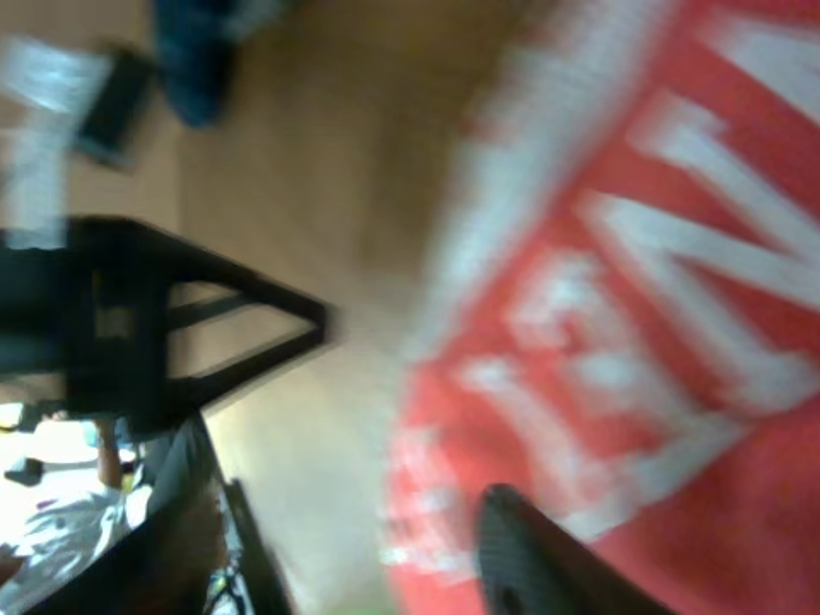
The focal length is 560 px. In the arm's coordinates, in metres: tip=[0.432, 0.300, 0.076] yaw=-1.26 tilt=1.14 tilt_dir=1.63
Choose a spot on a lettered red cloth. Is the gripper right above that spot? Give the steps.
Lettered red cloth: pixel (653, 381)
Going straight down, the gripper lands at: (667, 424)
Gap right in the image ~ -0.005 m
Gap up in the image ~ 0.009 m
Image right, in the arm's axes = (cos(yaw), sin(yaw)) = (cos(-1.26), sin(-1.26)) = (0.306, -0.952)
Image up, in the arm's axes = (-sin(yaw), cos(yaw)) = (0.952, 0.306)
Move = gap right * image right + gap up * image up = -0.005 * (0.306, -0.952) + 0.009 * (0.952, 0.306) = (0.007, 0.008) m
New position = tip + move = (0.432, 0.300) + (0.007, 0.008) = (0.439, 0.308) m
Length of the move = sqrt(0.007**2 + 0.008**2) = 0.011 m
Lined up (within 0.02 m)? 0.011 < 0.02, so yes
